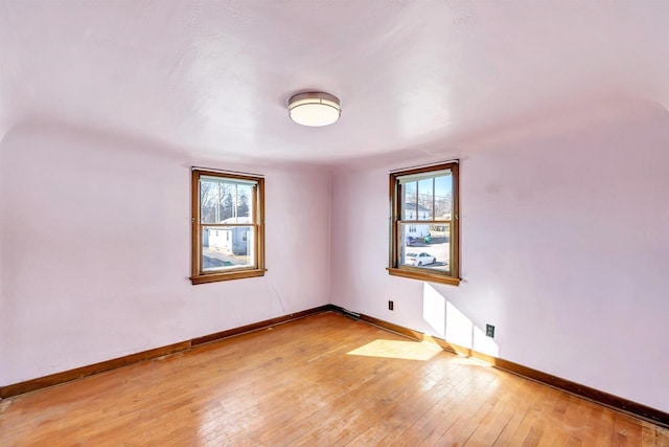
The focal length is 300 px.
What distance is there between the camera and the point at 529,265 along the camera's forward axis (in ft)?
9.16

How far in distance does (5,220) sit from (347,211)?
11.9 feet

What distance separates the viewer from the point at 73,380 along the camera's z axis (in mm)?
2734

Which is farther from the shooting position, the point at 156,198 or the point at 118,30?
the point at 156,198

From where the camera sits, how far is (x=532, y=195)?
9.07 feet

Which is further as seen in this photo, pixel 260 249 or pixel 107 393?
pixel 260 249

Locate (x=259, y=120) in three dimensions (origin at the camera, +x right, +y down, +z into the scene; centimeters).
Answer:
(-60, -82, 237)

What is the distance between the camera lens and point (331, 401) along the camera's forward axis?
2.41 meters

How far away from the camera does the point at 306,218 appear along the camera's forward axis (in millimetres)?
4645

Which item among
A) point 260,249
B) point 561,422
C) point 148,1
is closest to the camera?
point 148,1

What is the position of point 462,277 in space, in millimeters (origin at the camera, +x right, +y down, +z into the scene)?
(1406, 597, 3271)

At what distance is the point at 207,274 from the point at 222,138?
1.71 meters

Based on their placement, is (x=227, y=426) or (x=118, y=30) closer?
(x=118, y=30)

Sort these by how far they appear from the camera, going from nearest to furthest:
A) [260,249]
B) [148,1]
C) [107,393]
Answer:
1. [148,1]
2. [107,393]
3. [260,249]

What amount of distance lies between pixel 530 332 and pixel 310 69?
115 inches

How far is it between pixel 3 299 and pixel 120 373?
1136mm

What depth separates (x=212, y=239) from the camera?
3764mm

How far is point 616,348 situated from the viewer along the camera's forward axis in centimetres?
235

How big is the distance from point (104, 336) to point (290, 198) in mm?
2659

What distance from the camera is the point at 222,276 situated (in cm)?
373

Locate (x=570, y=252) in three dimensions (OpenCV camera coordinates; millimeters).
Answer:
(2029, 252, 2564)

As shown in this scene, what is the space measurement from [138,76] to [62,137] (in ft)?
5.55

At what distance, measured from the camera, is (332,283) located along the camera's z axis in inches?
193
